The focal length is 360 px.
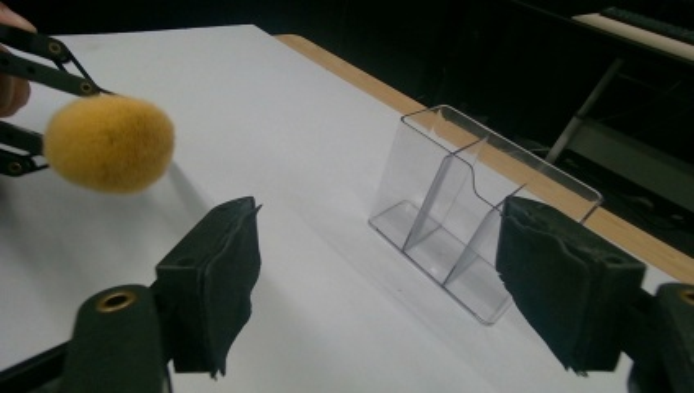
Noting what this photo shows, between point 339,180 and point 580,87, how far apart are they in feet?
5.03

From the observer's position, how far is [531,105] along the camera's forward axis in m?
1.63

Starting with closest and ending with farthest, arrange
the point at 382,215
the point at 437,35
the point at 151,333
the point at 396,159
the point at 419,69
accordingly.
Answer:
the point at 151,333 → the point at 396,159 → the point at 382,215 → the point at 437,35 → the point at 419,69

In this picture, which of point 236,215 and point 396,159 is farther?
point 396,159

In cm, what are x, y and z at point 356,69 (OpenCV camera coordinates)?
(1.8, -22.0, 60.9)

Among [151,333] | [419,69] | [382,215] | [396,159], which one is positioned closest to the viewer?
[151,333]

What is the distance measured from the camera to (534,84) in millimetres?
1577

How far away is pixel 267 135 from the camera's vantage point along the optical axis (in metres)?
0.38

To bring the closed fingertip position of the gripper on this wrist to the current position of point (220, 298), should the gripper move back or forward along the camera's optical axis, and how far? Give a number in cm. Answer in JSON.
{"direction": "back", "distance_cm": 4.3}

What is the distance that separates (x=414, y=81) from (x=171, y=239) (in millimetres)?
1398

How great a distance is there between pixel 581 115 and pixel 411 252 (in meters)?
1.45

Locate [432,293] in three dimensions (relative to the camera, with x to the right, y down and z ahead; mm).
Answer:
(65, 72, 264)

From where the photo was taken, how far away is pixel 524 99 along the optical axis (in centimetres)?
163.5

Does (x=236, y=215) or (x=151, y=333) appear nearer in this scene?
(x=151, y=333)

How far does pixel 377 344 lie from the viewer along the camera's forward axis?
0.739ft

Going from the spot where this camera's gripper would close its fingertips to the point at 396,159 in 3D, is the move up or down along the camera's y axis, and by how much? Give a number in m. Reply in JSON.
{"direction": "up", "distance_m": 0.036}

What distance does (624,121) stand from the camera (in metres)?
1.36

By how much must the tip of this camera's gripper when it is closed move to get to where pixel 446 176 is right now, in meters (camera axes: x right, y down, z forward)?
(0.056, -0.022, 0.119)

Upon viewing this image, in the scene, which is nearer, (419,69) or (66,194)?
(66,194)

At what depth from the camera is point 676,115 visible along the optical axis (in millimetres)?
1268

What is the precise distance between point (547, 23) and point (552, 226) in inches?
43.93

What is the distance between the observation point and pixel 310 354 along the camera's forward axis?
212mm

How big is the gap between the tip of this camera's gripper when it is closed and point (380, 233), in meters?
0.19

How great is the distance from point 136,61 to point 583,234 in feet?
1.67

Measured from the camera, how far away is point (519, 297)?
0.09 metres

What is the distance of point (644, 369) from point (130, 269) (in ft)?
0.84

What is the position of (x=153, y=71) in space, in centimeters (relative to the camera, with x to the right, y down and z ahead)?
(-23.4, -15.4, 42.9)
